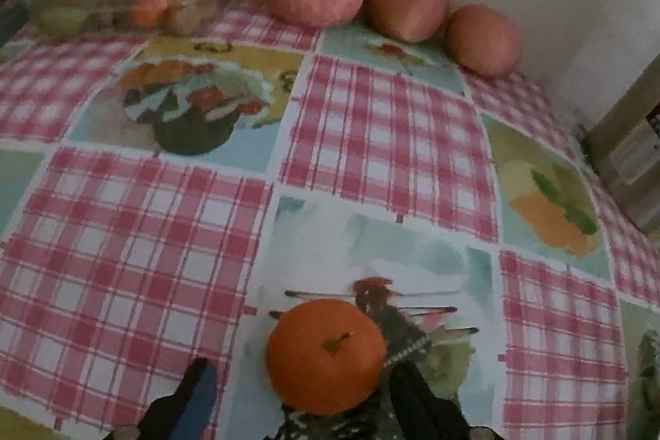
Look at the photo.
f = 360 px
| width (the orange at pixel x=324, y=353) | 3.8 cm. |
| the orange at pixel x=324, y=353 camera range | 10.4 cm. |
